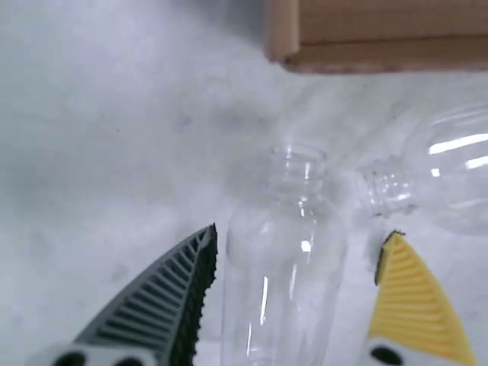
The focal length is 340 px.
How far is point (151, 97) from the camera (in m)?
0.12
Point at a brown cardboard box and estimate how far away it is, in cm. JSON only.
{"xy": [314, 36], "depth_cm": 11.4}
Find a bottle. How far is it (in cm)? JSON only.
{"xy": [285, 253], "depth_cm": 13.8}
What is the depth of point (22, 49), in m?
0.12
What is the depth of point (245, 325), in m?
0.15
